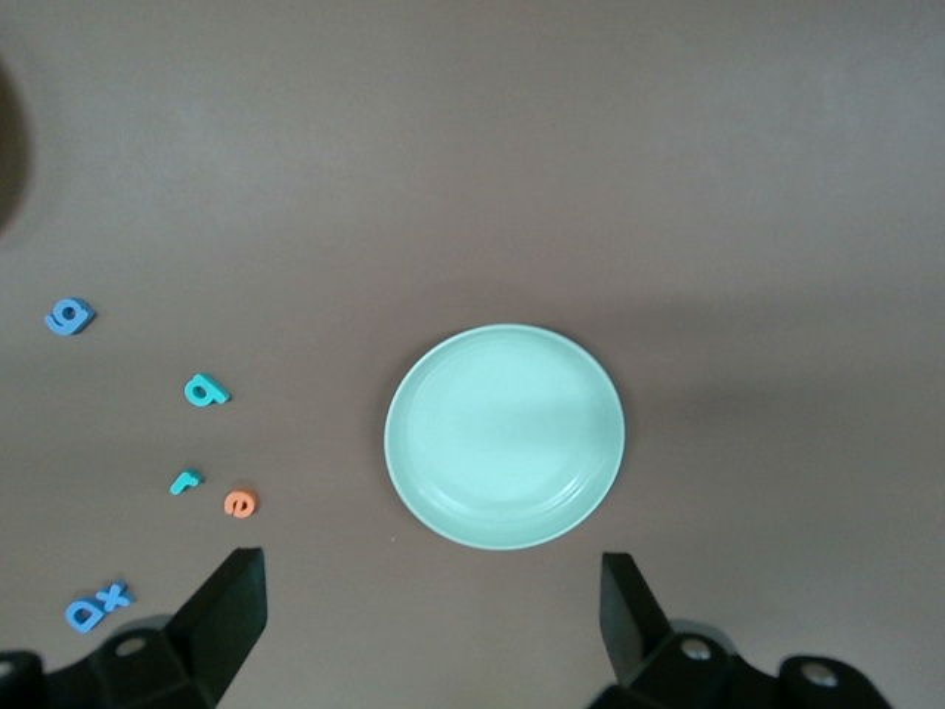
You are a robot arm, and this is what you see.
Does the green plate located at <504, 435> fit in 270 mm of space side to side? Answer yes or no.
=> Yes.
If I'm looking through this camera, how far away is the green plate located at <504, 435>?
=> Approx. 0.492 m.
